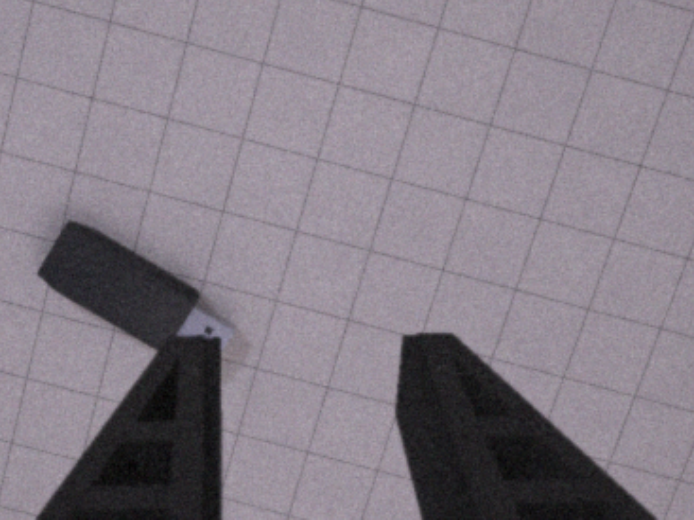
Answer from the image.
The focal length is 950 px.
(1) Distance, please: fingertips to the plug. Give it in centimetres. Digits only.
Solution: 12.8
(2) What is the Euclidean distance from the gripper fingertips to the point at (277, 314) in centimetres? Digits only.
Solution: 13.1
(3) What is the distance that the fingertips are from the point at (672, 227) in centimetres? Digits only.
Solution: 15.6
